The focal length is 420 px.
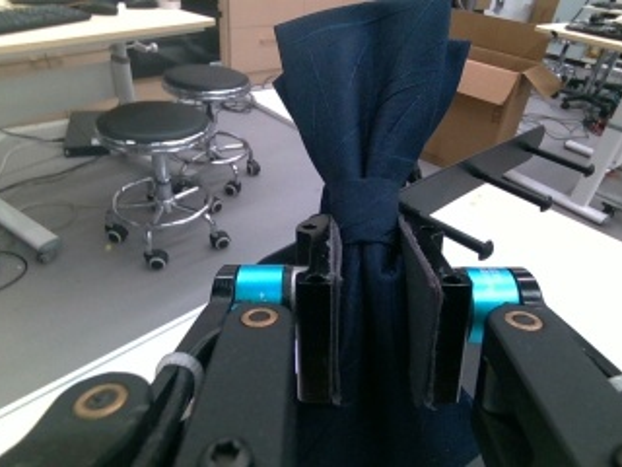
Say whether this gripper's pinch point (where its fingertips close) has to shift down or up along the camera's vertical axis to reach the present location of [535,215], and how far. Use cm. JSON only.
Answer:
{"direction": "up", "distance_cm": 3.2}

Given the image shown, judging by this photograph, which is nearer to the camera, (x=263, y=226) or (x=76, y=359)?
(x=76, y=359)

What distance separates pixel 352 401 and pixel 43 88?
173.0cm

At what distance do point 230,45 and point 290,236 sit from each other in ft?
4.768

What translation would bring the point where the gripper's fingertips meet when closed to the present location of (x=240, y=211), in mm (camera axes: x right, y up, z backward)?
(-281, 92, -1502)

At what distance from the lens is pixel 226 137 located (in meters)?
1.879

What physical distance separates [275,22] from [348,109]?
2812 millimetres

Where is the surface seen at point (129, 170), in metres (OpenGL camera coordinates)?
(-0.755, 0.263, -1.776)

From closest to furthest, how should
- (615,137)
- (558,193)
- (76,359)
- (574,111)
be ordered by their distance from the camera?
(76,359), (615,137), (558,193), (574,111)

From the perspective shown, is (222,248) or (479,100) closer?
(222,248)

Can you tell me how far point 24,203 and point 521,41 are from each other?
2.174m

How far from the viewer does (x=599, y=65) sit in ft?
11.801

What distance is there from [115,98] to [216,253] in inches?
31.38

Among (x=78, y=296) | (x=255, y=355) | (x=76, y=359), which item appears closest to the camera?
(x=255, y=355)

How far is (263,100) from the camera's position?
2.567 metres

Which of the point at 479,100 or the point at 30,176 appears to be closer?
the point at 30,176

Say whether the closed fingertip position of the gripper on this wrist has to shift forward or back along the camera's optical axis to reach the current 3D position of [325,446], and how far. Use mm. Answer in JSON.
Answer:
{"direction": "back", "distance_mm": 34}

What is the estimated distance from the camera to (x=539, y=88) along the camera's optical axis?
5.775 ft

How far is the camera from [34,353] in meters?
1.037

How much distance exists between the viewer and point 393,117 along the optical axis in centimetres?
9.1

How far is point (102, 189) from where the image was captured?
1641 millimetres

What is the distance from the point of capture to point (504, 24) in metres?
1.934

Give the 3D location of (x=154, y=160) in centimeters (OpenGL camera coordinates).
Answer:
(-47.9, 22.4, -130.8)

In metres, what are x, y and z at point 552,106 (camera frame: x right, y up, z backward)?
(1.861, 0.979, -3.165)

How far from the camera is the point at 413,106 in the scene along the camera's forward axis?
9.2 cm

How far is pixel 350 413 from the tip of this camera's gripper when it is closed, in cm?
4.3

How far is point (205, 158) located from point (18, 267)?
0.758 meters
